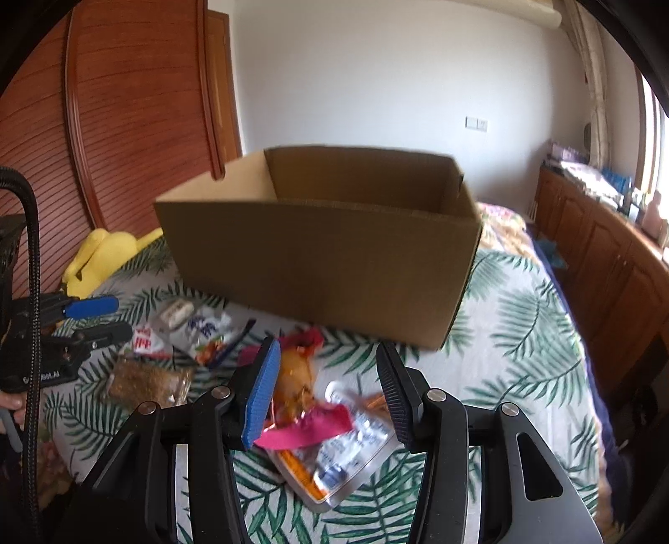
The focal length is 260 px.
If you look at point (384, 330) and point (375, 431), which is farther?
point (384, 330)

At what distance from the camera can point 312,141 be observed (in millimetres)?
1848

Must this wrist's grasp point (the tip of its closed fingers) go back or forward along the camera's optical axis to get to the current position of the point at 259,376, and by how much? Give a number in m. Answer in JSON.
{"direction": "back", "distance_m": 0.044}

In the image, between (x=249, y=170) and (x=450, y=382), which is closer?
(x=450, y=382)

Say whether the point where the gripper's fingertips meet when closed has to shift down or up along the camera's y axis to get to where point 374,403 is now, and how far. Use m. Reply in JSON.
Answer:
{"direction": "down", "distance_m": 0.047}

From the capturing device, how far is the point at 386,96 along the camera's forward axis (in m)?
1.47

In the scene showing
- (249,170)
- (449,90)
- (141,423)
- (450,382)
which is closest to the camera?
(141,423)

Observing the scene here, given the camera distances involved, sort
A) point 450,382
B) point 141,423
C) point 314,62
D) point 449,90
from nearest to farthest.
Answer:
point 141,423 → point 450,382 → point 449,90 → point 314,62

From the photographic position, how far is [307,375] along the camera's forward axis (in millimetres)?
161

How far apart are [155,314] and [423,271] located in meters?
0.29

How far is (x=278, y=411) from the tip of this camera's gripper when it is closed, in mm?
57

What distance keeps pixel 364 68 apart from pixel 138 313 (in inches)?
77.04

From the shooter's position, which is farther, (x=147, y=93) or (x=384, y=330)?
(x=147, y=93)

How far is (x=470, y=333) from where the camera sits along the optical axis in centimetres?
21.2

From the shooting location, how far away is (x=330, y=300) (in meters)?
0.21

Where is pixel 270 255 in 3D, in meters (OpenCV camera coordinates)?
(-0.045, -0.017, 0.199)

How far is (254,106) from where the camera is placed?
1.76 m

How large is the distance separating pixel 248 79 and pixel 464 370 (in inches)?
93.15

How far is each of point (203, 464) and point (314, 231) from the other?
0.15m

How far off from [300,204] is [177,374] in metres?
0.17

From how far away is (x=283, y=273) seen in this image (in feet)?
0.68

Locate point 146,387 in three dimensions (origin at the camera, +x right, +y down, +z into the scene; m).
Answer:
(-0.147, 0.090, 0.157)

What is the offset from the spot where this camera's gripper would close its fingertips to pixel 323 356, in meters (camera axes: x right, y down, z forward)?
(-0.005, 0.030, 0.079)

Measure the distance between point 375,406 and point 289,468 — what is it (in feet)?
0.23

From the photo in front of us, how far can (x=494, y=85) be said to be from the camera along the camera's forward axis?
1.13m

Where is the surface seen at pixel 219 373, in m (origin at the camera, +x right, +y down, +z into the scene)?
(-0.092, 0.082, 0.195)

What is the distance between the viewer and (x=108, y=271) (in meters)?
0.52
